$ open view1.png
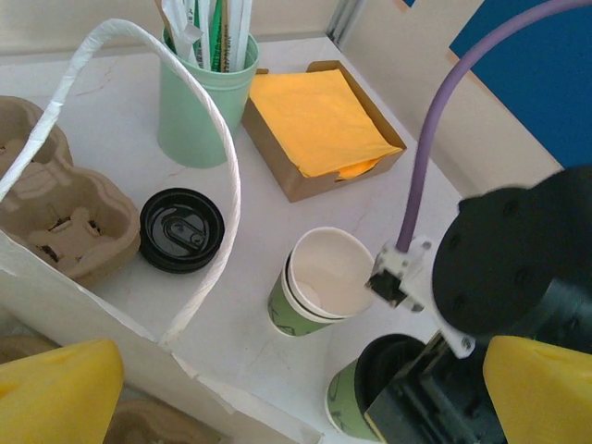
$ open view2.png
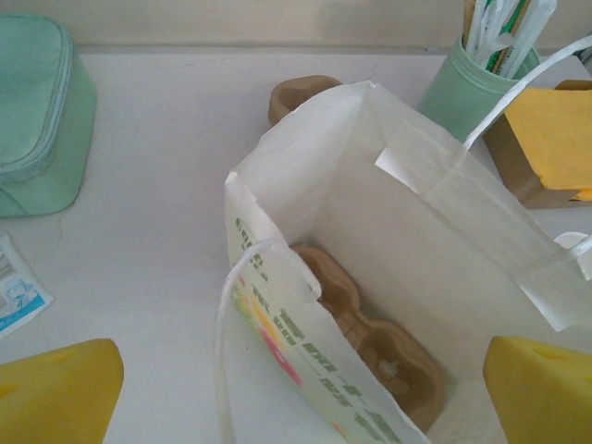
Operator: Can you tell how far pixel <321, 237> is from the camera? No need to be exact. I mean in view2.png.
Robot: 0.39 meters, roughly.
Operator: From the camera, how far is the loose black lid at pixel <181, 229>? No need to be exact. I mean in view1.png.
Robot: Roughly 0.40 meters from the viewpoint.
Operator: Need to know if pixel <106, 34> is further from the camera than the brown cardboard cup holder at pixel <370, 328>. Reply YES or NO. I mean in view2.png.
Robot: YES
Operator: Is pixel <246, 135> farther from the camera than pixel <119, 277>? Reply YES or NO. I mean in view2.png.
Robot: YES
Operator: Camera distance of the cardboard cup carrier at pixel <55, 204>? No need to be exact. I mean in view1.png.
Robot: Its depth is about 0.34 meters.
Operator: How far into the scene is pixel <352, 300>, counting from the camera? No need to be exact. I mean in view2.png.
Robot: That's 0.37 meters.
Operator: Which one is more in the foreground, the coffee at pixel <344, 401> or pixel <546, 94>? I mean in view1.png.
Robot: That's the coffee at pixel <344, 401>.
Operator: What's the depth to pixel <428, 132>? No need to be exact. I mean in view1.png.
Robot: Around 0.19 meters.
